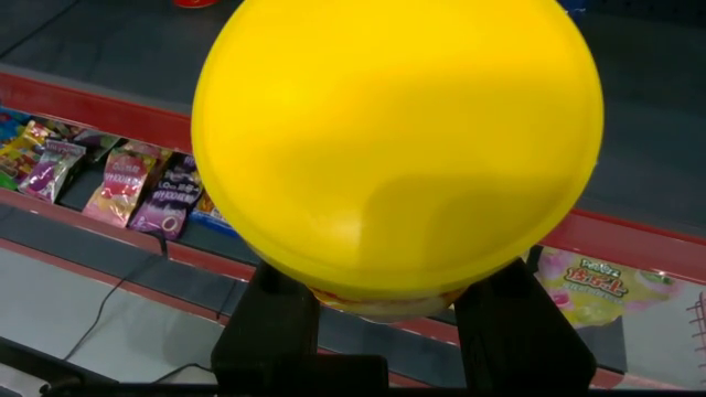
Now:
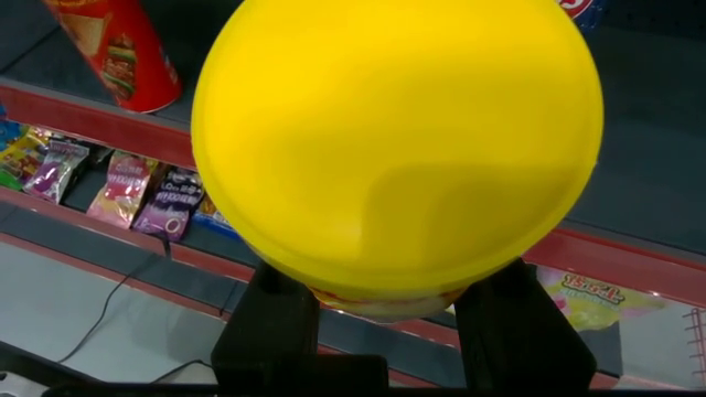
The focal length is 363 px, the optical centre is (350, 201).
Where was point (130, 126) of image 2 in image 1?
[130, 111]
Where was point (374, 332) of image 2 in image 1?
[374, 333]
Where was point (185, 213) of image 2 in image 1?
[183, 211]
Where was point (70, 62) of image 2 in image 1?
[69, 50]
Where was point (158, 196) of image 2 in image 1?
[155, 195]
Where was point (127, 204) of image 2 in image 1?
[123, 203]
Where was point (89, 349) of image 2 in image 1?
[84, 353]
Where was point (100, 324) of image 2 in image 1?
[95, 329]
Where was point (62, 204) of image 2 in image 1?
[57, 203]
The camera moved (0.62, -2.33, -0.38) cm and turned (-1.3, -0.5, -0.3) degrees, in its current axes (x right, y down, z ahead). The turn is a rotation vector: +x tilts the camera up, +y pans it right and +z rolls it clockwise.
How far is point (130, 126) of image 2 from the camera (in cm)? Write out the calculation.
Same point in image 1: (130, 111)
Lens distortion: small
With the camera's turn undone = (130, 111) rotated by (1.3, 0.5, 0.3) degrees = (134, 102)
Disparity in y = 102 - 126 = -24 px
Pixels from centre = 102 - 201 = -99 px
Depth = (focal length * move down - pixels from centre * move ahead) / disparity = (363 * (-2.33) - (-99) * (-0.38)) / (-24) = (-845.79 - 37.62) / (-24) = -883.41 / (-24) = 36.8 cm
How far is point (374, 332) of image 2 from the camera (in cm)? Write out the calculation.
Same point in image 1: (374, 333)
Lens distortion: small
With the camera's turn undone = (374, 333) rotated by (1.3, 0.5, 0.3) degrees = (376, 324)
Disparity in y = 324 - 332 = -8 px, too small to triangulate
Depth: about 103.0 cm
